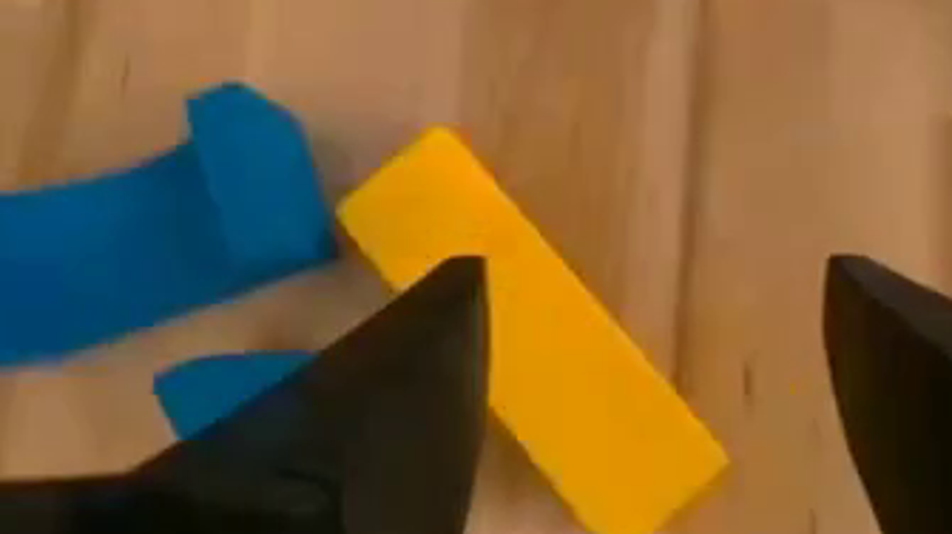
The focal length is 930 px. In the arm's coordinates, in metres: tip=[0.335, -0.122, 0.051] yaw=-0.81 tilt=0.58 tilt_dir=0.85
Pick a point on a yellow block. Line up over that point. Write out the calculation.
Yellow block: at (598, 416)
Spot straight below the gripper: (657, 309)
Error right in the picture ~ -0.010 m
Error up in the picture ~ -0.018 m
Picture right, in the arm's axes = (cos(yaw), sin(yaw)) = (cos(-0.81), sin(-0.81)) = (0.689, -0.724)
Picture up, in the arm's axes = (-sin(yaw), cos(yaw)) = (0.724, 0.689)
Move = error right * picture right + error up * picture up = -0.010 * (0.689, -0.724) + (-0.018) * (0.724, 0.689) = (-0.020, -0.005) m
Target = tip + move = (0.335, -0.122) + (-0.020, -0.005) = (0.315, -0.127) m
Distance to move = sqrt((-0.020)**2 + (-0.005)**2) = 0.021 m
Already lined up (within 0.02 m)? 0.021 >= 0.02, so no
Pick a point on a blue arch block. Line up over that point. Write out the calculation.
Blue arch block: at (61, 265)
Spot straight below the gripper: (657, 309)
Error right in the picture ~ -0.105 m
Error up in the picture ~ 0.006 m
Picture right, in the arm's axes = (cos(yaw), sin(yaw)) = (cos(-0.81), sin(-0.81)) = (0.689, -0.724)
Picture up, in the arm's axes = (-sin(yaw), cos(yaw)) = (0.724, 0.689)
Move = error right * picture right + error up * picture up = -0.105 * (0.689, -0.724) + 0.006 * (0.724, 0.689) = (-0.068, 0.080) m
Target = tip + move = (0.335, -0.122) + (-0.068, 0.080) = (0.267, -0.042) m
Distance to move = sqrt((-0.068)**2 + 0.080**2) = 0.105 m
Already lined up (within 0.02 m)? 0.105 >= 0.02, so no
